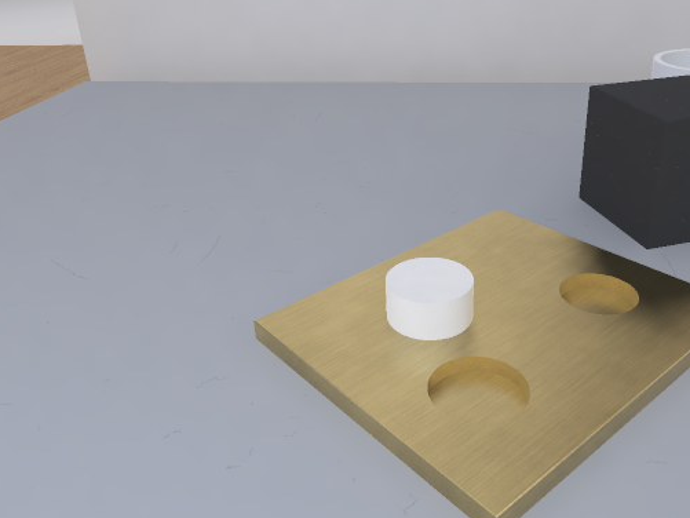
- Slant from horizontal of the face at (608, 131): 90°
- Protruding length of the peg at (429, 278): 2.0 centimeters
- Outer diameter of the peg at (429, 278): 4.2 centimeters
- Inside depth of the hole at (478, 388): 0.8 centimeters
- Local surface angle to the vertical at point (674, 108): 90°
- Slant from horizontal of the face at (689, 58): 89°
